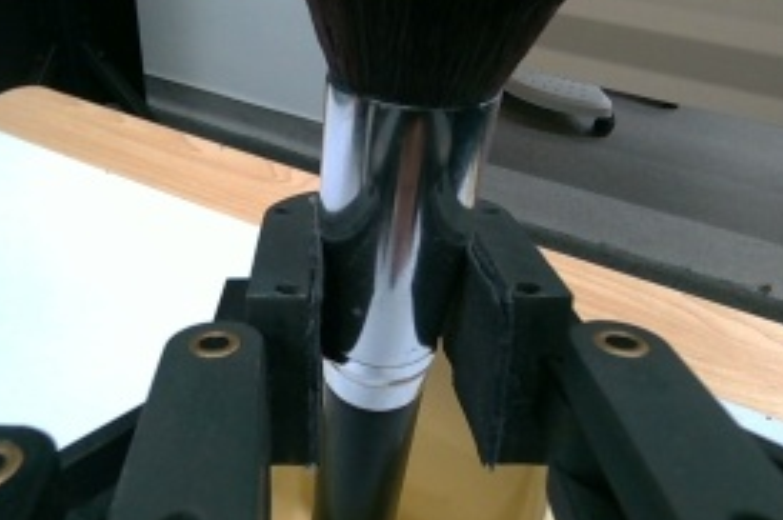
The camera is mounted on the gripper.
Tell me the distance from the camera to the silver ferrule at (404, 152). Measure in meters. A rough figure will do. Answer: About 0.08 m.
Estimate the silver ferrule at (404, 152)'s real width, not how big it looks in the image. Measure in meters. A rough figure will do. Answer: About 0.02 m.
